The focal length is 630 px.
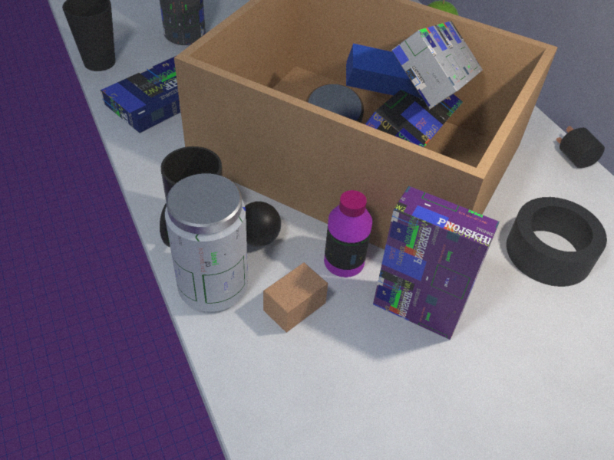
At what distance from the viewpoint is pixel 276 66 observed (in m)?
1.00

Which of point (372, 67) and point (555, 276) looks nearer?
point (555, 276)

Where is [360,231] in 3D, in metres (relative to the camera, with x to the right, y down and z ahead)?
(0.061, 0.001, 0.720)

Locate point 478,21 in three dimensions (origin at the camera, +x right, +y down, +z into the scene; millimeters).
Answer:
(390, -475, 1436)

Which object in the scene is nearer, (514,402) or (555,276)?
(514,402)

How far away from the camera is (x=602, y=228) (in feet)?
2.58

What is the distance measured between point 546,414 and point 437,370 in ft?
0.39

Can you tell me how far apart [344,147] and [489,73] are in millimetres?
302

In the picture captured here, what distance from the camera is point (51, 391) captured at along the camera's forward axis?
57.89 inches

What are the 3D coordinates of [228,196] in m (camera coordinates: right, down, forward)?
(-0.081, -0.034, 0.649)

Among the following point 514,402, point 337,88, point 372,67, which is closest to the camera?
point 514,402

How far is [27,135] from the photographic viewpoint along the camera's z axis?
2.06 meters

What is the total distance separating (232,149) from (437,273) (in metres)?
0.33

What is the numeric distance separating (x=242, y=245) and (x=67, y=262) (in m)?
1.20

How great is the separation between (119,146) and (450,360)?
0.55 m

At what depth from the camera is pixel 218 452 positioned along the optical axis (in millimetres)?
1393

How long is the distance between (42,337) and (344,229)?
1129 millimetres

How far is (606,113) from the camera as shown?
118.2 centimetres

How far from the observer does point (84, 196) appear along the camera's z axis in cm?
189.1

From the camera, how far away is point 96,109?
970 millimetres

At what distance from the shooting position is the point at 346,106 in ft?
2.95

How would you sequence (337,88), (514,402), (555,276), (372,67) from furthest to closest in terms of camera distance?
(337,88) > (372,67) > (555,276) > (514,402)

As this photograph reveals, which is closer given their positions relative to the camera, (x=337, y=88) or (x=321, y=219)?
(x=321, y=219)
